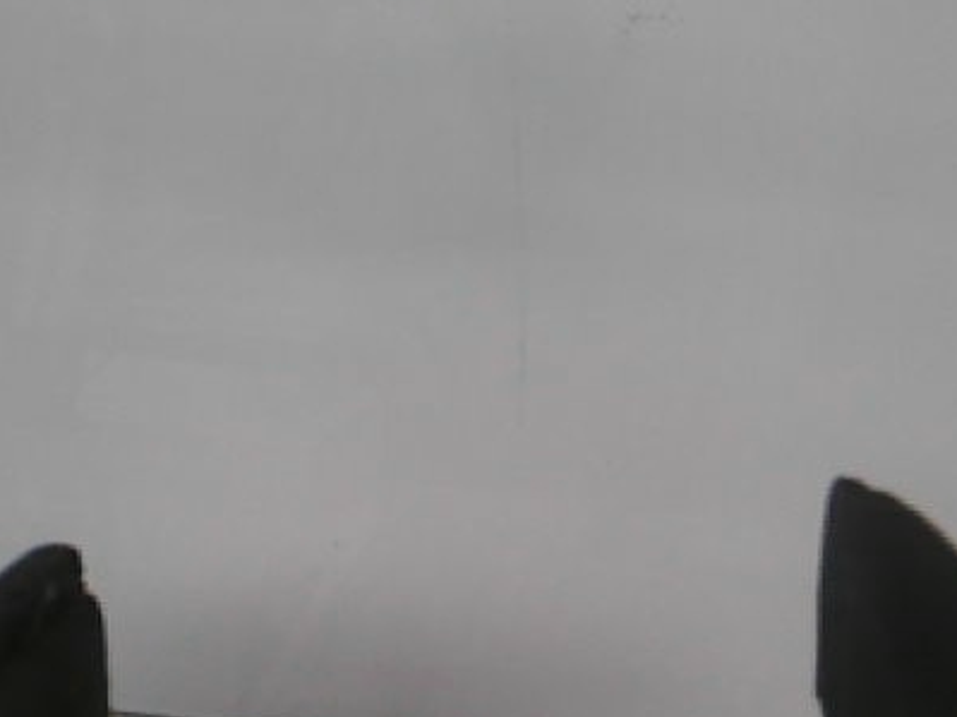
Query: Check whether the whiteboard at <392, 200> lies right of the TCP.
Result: no
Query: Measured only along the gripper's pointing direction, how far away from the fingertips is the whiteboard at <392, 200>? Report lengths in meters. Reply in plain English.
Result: Counting only the direction the gripper points, the whiteboard at <392, 200> is ahead of the jaw tips by 0.202 m.
